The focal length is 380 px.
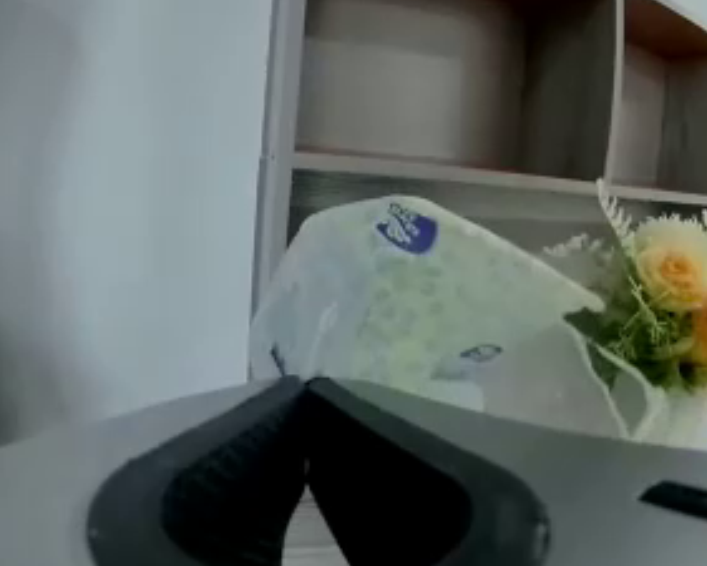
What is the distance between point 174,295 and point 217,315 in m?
0.054

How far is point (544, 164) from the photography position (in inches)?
15.96

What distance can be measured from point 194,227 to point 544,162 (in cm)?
39.9

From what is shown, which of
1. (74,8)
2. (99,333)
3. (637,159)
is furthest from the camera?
(637,159)

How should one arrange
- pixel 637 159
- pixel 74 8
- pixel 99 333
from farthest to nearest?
pixel 637 159, pixel 99 333, pixel 74 8

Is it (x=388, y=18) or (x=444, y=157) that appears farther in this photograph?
(x=444, y=157)

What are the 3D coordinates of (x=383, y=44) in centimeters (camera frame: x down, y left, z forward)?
(-25.0, -3.8, 35.1)

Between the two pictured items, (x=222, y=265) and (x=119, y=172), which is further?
(x=222, y=265)

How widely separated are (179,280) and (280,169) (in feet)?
0.718

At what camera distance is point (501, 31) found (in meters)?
0.381

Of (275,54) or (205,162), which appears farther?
(205,162)

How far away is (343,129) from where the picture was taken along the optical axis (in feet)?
1.235

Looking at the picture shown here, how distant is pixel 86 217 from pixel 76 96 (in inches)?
5.10

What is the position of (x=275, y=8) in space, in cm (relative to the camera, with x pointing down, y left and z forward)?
(-26.8, 7.2, 30.5)

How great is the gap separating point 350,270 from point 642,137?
626 mm

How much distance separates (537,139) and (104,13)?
0.499m

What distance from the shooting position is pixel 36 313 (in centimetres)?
36.9

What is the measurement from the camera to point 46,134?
29.7 centimetres

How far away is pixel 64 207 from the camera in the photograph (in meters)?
0.332

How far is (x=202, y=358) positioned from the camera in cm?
44.3

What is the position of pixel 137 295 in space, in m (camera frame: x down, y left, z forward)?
(0.022, 0.241, 0.393)

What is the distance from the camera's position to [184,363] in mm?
440

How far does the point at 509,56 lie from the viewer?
0.396m
